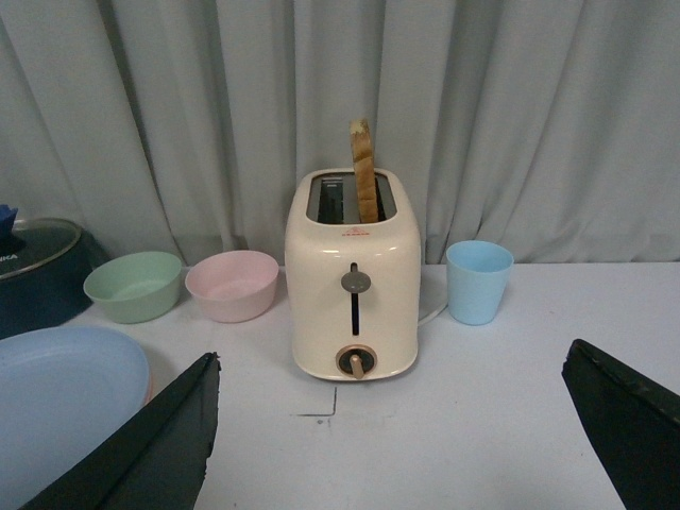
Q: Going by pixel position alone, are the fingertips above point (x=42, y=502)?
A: Yes.
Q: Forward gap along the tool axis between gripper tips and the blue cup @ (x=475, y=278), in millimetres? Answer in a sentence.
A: The forward distance from the fingertips along the gripper's pointing direction to the blue cup @ (x=475, y=278) is 317 millimetres.
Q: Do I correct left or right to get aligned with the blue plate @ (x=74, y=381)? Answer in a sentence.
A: With the gripper as reference, the blue plate @ (x=74, y=381) sits to the left.
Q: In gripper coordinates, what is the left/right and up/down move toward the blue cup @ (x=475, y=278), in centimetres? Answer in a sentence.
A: In the gripper's frame, pointing the fingers straight at the blue cup @ (x=475, y=278) calls for a shift of 13.9 centimetres right and 18.1 centimetres down.
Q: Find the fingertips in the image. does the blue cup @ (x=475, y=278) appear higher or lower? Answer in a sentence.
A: In the image, the blue cup @ (x=475, y=278) appears higher than the fingertips.
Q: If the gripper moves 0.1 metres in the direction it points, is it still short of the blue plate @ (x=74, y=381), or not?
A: Yes.
